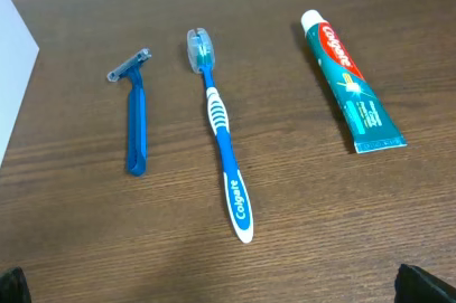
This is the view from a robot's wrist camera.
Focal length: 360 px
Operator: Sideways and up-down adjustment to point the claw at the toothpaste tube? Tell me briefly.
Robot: About 108 mm right and 9 mm up.
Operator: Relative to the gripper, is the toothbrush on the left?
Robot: No
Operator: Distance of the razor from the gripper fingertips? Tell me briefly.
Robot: Approximately 212 mm.
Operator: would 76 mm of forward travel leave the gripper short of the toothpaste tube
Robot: Yes
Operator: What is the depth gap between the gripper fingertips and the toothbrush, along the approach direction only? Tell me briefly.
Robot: Looks like 172 mm.
